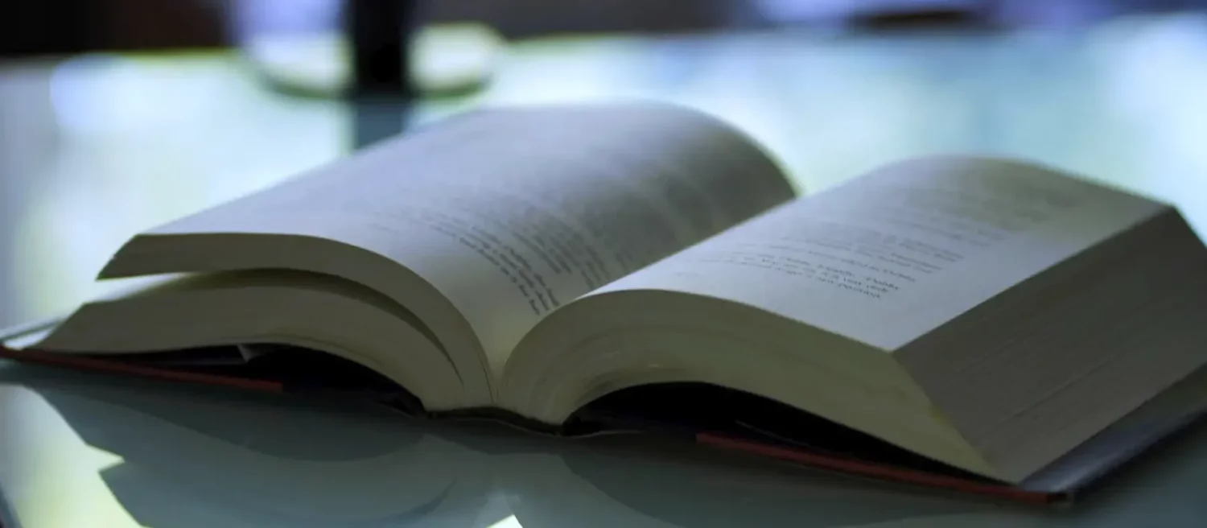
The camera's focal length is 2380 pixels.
how far between the right-hand page at (x=903, y=244) and the left-hand page at (x=488, y=219)
Give it in cm.

Around 12.5 cm

What's the distance from my viewpoint to the right-hand page at (x=903, y=244), in cm?

Around 67.0 cm

Depth of the spot at pixel (x=756, y=414) from the viewer, in cm?

Around 64.8 cm

In three-dimensional space, how far apart are the spot at pixel (x=446, y=394) and the spot at pixel (x=501, y=454), in cm?

Around 2.6 cm

At what distance from the camera does the left-hand page at (x=488, y=219) appear, in cm?

Around 70.8 cm

The spot at pixel (x=501, y=454) closer than 100 cm to the lens?

Yes

please estimate depth for the spot at pixel (x=446, y=394)
Give it in cm.

Around 66.5 cm

I need the actual distance from the spot at pixel (x=641, y=303) to the spot at pixel (x=756, y=414), not the on-screen one. Give it in cm.

Around 4.7 cm

